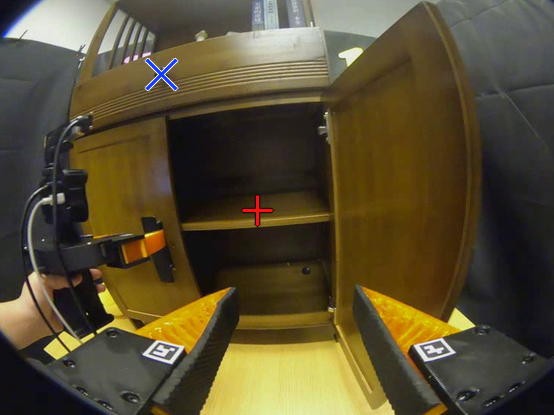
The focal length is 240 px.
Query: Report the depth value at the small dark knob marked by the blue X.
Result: It's about 309 mm away.
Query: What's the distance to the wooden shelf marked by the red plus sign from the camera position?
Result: 481 mm, roughly.
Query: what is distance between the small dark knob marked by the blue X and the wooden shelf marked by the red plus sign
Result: They're about 357 mm apart.
